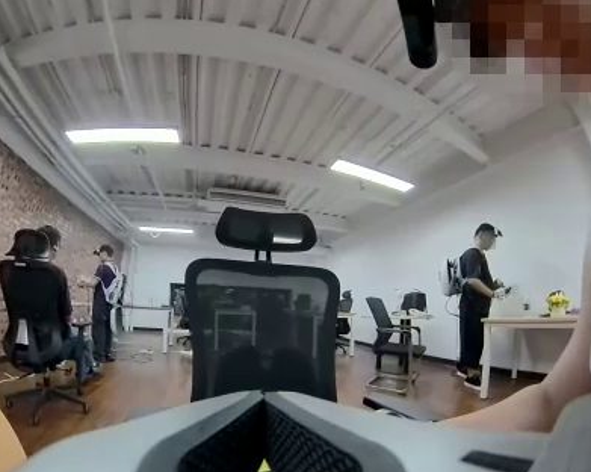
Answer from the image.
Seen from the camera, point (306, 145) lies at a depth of 313 centimetres.
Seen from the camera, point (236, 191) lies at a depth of 404 centimetres.
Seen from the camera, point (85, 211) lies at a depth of 284 centimetres.
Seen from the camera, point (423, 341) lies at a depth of 311 centimetres.
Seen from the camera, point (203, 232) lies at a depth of 455 centimetres.
